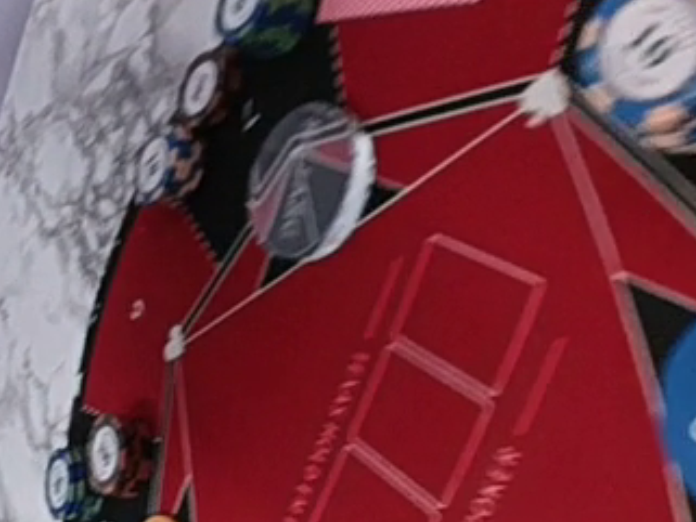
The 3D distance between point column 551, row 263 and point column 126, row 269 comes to 25 cm.
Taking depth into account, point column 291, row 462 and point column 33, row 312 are 30 cm apart.
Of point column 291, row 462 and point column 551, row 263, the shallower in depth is point column 551, row 263.
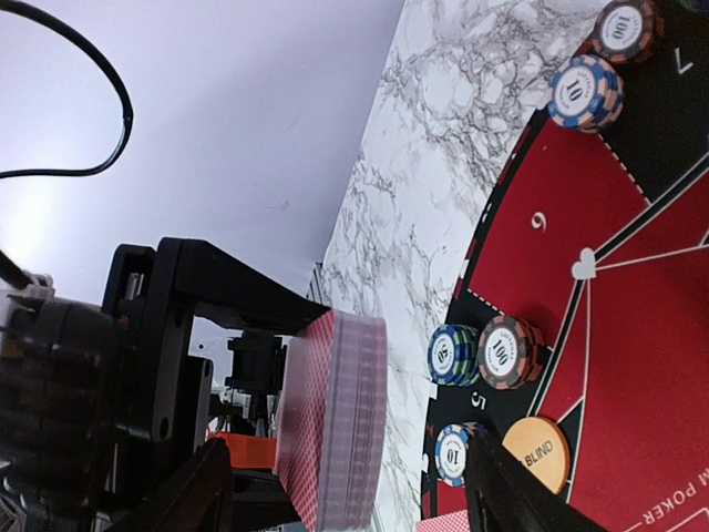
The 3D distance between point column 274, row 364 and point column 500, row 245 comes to 35 cm.
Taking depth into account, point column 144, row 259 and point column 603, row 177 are 20 cm apart.
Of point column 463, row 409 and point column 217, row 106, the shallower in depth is point column 463, row 409.
